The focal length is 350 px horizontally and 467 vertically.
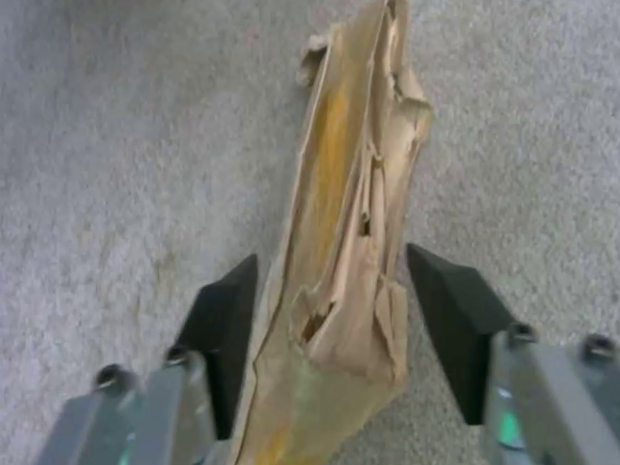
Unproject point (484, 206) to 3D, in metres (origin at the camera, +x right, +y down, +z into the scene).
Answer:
(0.099, -0.011, 0.194)

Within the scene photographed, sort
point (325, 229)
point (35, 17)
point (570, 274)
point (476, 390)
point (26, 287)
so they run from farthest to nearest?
point (35, 17)
point (26, 287)
point (570, 274)
point (325, 229)
point (476, 390)

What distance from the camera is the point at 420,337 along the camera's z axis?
182mm

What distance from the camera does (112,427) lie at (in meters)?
0.07

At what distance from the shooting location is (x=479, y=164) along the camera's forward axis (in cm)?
20.0

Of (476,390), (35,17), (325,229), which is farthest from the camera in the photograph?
(35,17)

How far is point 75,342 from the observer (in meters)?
0.20

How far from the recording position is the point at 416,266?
0.405ft

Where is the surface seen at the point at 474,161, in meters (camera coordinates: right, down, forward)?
(0.096, -0.031, 0.200)

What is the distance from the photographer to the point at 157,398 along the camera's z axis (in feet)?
0.23

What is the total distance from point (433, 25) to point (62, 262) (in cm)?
26.3

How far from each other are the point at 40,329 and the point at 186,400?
191 millimetres

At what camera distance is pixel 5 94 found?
24.5cm

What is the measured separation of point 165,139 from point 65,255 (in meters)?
0.08

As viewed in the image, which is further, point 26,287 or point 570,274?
point 26,287

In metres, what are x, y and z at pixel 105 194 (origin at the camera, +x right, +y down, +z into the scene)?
(-0.133, -0.019, 0.220)

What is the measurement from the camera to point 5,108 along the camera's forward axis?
24.3 cm

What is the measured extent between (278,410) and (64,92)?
0.749ft

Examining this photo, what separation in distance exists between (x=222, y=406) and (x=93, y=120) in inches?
8.43

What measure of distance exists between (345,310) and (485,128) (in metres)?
0.13

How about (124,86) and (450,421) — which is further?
(124,86)

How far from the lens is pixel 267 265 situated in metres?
0.20

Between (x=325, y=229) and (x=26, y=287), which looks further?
(x=26, y=287)
